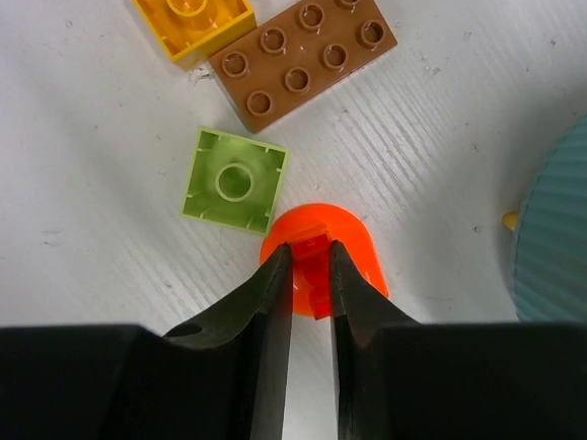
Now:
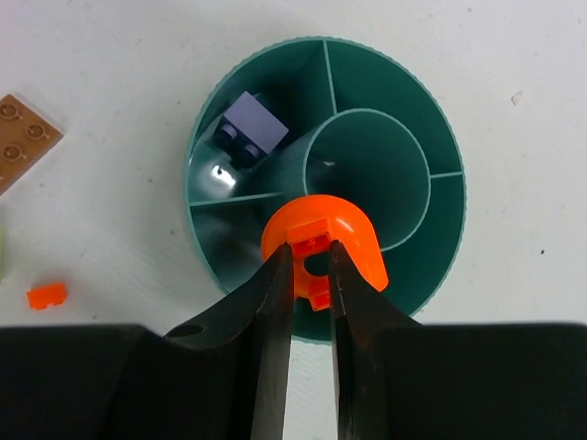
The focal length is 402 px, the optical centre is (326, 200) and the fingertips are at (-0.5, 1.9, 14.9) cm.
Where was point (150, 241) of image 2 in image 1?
[442, 235]
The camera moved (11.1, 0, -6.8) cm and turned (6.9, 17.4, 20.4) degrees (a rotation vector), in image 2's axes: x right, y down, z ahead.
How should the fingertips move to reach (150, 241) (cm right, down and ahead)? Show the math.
Same point in image 1: (442, 235)
Lens distortion: small
Without the rotation = (442, 235) rotated by (-6.9, -17.4, -20.4) degrees = (333, 261)
Shift in x = 333 - 150 = 183 px
Pixels from centre = 333 - 326 = 7 px
Depth = (focal length * move right - pixels from centre * move ahead) / shift = (402 * 11.1 - 7 * (-6.8)) / 183 = (4462.2 - (-47.6)) / 183 = 4509.8 / 183 = 24.6 cm
Right of the camera = (x - centre x) * depth / focal length = (150 - 326) * 24.6 / 402 = -10.8 cm
Down from the camera = (y - centre y) * depth / focal length = (241 - 200) * 24.6 / 402 = 2.5 cm
Offset = (right, down, depth) - fingertips = (-10.8, 2.5, 24.6) - (-0.5, 1.9, 14.9) = (-10.3, 0.6, 9.7) cm
Would the fingertips close on that exact spot? no
